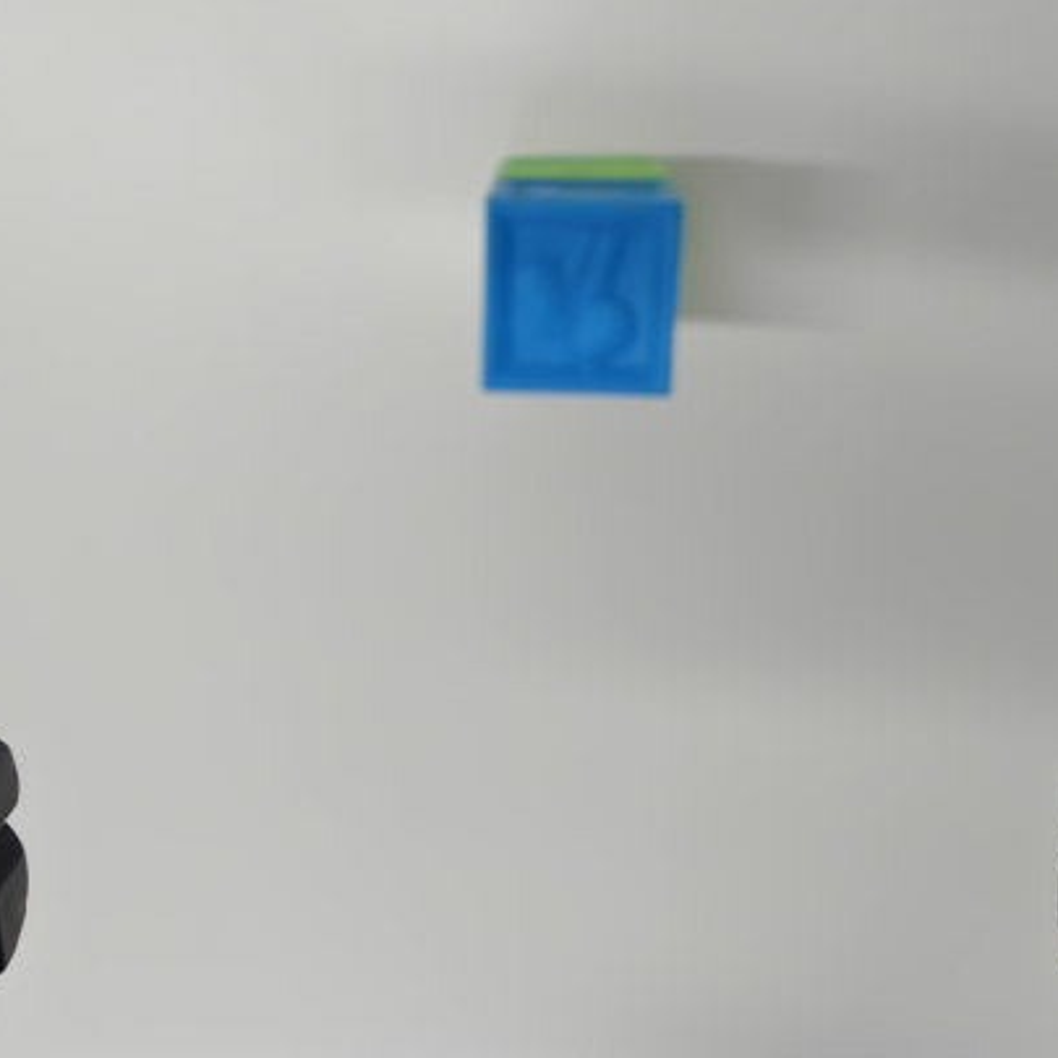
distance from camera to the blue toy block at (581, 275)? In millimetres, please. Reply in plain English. The camera is separated from the blue toy block at (581, 275) by 361 millimetres.
